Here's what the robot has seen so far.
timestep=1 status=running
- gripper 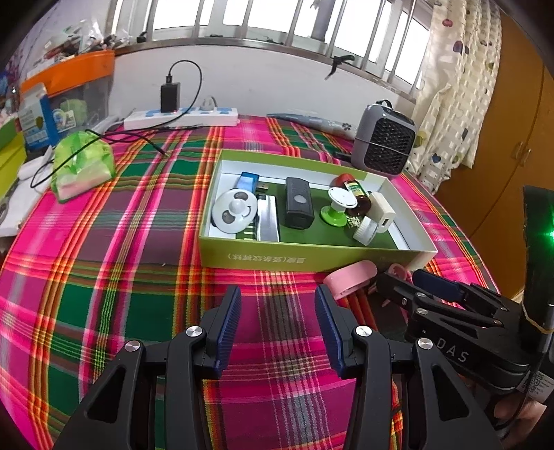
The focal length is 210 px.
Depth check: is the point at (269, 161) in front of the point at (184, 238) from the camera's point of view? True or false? False
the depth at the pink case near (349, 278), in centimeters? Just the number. 16
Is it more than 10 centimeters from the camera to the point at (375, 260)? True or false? True
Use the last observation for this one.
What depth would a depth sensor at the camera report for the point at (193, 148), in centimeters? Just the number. 29
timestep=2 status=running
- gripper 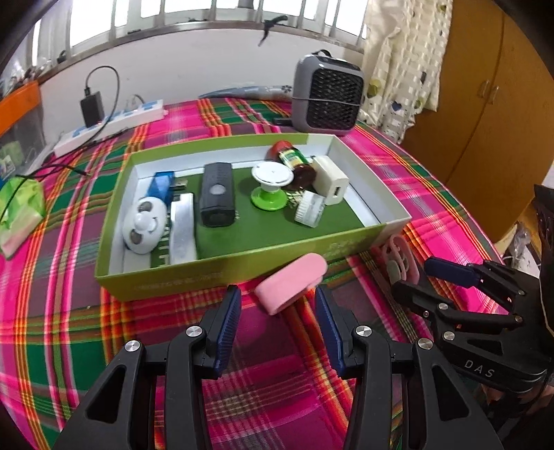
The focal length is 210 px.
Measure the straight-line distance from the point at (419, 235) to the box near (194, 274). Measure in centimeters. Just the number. 22
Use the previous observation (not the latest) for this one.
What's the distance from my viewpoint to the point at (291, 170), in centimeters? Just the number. 27
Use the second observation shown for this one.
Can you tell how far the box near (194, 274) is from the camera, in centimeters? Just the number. 12
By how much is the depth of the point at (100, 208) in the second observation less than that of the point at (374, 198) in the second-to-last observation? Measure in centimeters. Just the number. 7
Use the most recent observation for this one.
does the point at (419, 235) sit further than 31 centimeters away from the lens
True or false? False
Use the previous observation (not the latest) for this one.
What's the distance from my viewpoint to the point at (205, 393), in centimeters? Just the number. 10
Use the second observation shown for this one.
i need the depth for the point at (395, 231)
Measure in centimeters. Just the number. 17
